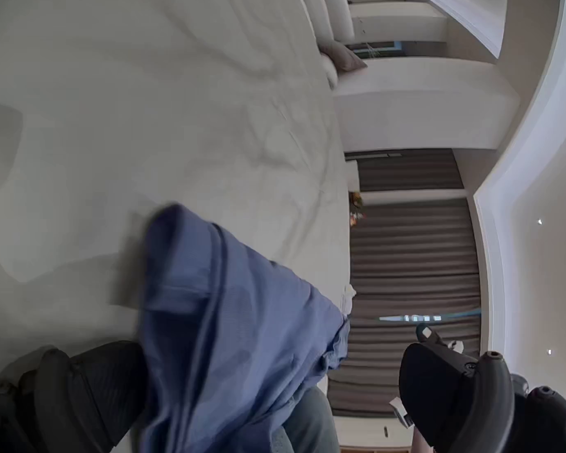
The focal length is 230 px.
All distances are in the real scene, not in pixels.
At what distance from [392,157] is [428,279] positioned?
2146 mm

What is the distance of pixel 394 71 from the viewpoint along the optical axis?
1.724m

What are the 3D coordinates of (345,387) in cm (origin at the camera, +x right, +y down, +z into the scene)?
(89.1, 222.5, 264.5)

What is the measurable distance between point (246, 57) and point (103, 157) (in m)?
0.207

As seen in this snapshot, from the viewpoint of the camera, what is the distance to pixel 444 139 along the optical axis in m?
2.011

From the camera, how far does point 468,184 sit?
9.552ft

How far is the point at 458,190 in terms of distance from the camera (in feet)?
10.180

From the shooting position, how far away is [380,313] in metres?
2.912

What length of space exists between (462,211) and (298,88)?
3.854 meters

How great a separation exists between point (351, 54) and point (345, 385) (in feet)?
12.858

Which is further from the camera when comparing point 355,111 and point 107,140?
point 355,111

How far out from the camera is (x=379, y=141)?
226.6 cm

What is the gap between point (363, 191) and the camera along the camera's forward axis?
365.9cm

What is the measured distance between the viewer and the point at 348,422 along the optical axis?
7.840ft

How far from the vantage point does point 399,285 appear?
2972 mm

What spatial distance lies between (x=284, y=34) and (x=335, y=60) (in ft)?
6.043

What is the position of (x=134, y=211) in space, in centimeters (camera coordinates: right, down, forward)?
(-7.3, -0.8, 10.0)

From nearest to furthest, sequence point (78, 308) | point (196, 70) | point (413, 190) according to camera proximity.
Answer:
point (78, 308)
point (196, 70)
point (413, 190)

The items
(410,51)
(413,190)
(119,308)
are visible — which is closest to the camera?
(119,308)

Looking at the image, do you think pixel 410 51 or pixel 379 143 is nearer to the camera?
pixel 379 143

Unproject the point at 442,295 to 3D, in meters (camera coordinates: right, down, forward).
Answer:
(2.276, 0.955, 2.716)

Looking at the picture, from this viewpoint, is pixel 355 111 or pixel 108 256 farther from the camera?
pixel 355 111

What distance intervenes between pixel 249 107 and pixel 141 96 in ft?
0.453
